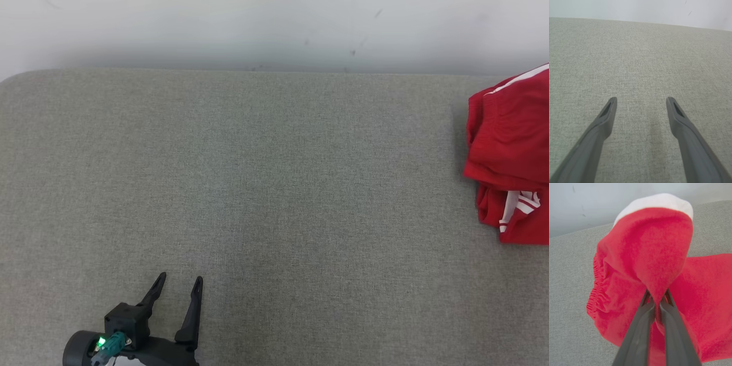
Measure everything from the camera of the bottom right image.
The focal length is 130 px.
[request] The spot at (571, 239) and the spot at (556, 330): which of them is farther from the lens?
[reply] The spot at (571, 239)
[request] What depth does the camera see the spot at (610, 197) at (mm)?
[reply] Approx. 366mm
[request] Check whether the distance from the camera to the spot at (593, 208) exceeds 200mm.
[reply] Yes
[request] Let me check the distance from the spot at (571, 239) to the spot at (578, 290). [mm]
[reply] Approx. 126mm
